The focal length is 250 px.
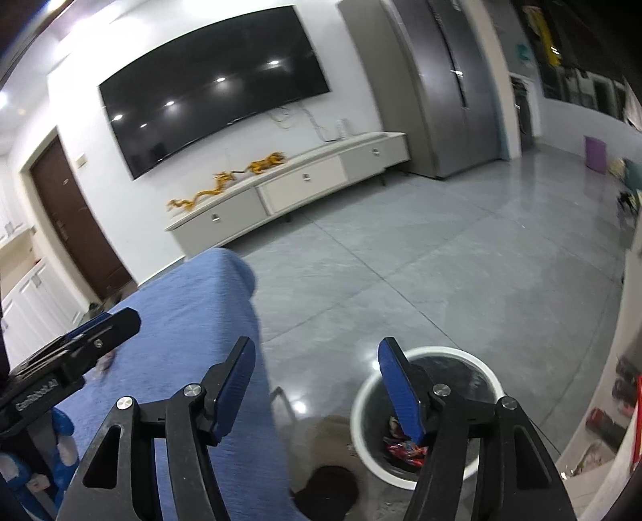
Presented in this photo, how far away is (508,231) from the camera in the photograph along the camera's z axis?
935 mm

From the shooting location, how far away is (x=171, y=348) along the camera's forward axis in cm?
29.4

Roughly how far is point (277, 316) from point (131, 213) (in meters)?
1.455

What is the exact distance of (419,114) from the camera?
1337mm

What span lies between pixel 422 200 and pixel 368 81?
1.174 m

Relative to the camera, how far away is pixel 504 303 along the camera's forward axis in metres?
0.671

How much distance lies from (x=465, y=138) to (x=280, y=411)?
6.895 feet

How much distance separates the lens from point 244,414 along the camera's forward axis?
0.225 metres

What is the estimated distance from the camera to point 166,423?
0.054 m

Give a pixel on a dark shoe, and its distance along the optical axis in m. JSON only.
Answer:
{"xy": [327, 487], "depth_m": 0.340}

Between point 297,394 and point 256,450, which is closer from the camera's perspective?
point 256,450

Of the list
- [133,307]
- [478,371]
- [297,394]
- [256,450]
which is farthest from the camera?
[297,394]

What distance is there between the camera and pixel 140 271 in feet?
5.425

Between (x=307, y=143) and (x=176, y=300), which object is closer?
(x=176, y=300)

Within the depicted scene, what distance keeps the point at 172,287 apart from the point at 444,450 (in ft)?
1.696

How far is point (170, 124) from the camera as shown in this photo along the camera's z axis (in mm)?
1197

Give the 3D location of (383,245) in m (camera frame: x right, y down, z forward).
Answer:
(0.324, -0.161, 1.162)

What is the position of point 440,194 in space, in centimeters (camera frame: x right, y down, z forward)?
(82.2, -56.6, 143.0)
